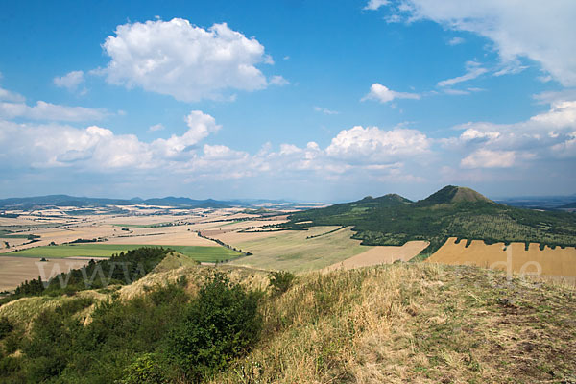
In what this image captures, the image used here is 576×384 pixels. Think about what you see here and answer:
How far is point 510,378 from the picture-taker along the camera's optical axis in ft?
15.8

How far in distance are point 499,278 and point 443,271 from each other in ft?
7.09

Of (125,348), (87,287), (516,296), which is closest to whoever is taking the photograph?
(516,296)

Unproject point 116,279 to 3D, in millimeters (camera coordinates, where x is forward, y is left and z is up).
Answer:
(32531, 19125, -9803)

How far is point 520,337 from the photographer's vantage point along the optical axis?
6086mm

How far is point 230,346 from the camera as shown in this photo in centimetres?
877

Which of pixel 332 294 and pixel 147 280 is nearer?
pixel 332 294

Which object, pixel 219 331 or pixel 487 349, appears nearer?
pixel 487 349

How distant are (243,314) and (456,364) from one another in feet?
20.5

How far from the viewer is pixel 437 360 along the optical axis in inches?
225

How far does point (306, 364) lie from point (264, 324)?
4.18m

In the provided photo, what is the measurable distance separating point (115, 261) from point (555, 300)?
46435 millimetres

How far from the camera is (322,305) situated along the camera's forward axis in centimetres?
1028

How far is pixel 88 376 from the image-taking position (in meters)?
11.6

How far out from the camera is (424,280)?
11133 millimetres

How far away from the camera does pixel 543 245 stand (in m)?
76.6

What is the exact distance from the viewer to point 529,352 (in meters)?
5.49

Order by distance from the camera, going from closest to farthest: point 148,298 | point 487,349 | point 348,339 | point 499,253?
1. point 487,349
2. point 348,339
3. point 148,298
4. point 499,253

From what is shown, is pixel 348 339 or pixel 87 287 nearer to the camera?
pixel 348 339

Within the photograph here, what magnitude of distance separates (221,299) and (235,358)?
191 centimetres

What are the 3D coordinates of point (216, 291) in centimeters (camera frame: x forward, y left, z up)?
(1002, 246, -341)

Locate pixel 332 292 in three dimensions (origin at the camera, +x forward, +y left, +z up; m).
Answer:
(11.43, -1.75, -3.93)

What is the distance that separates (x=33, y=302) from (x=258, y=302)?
1925cm
